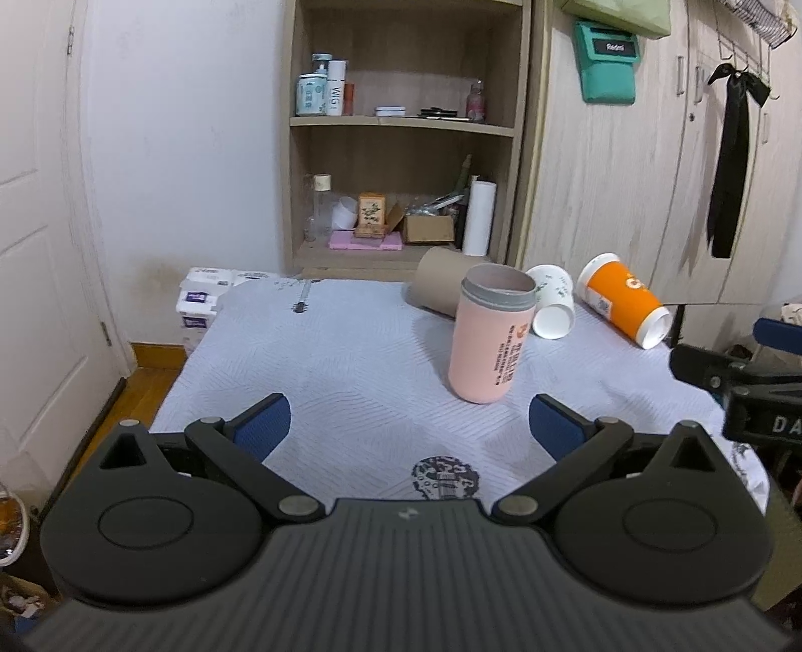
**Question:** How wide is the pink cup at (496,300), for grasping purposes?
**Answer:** around 5.7 cm

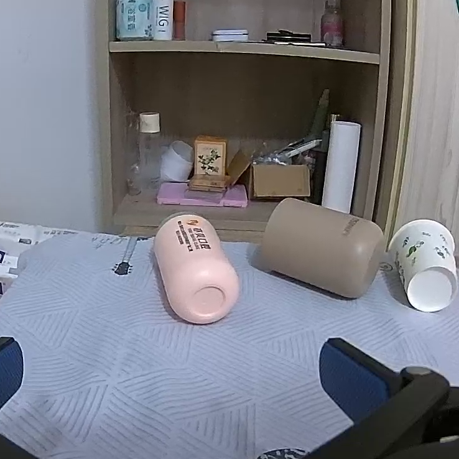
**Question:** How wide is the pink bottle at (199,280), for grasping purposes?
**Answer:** around 5.6 cm

